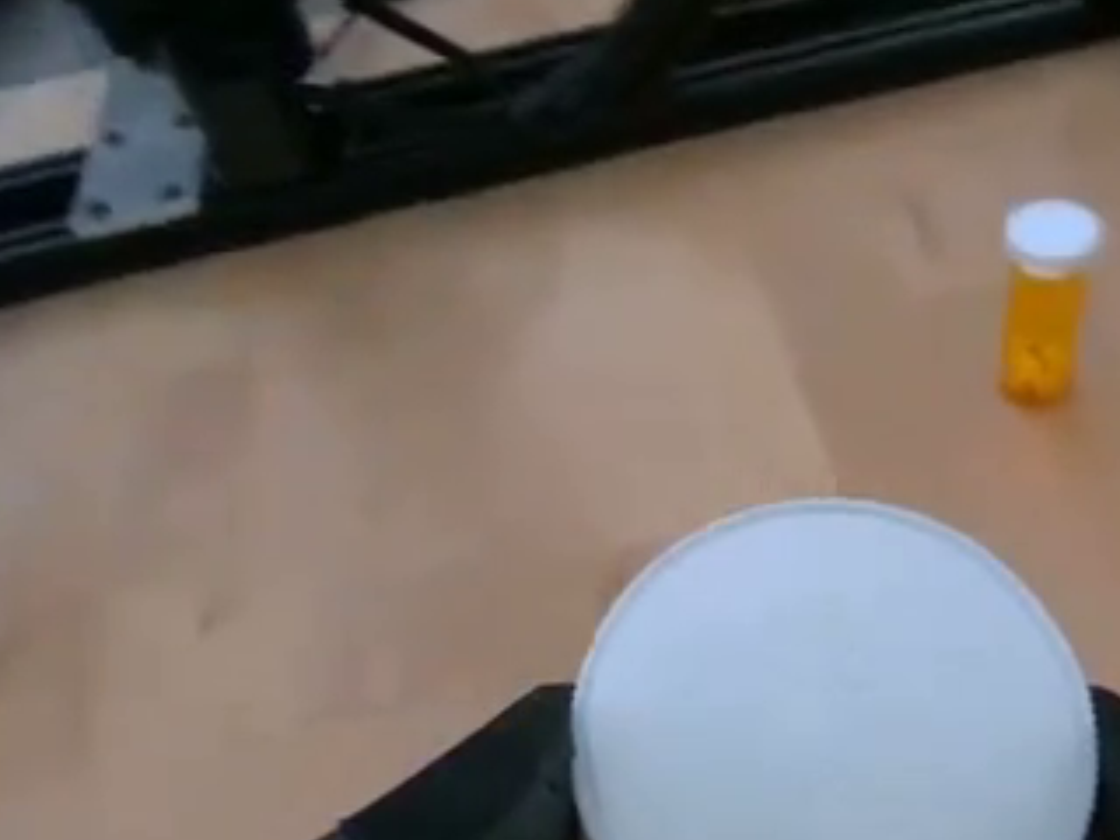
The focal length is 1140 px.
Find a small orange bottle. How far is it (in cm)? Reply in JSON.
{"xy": [1051, 229], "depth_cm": 31.5}
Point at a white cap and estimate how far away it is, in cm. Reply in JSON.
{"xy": [834, 719], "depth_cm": 9.3}
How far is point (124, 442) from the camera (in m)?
0.400
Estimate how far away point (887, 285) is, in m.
0.401
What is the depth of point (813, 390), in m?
0.374
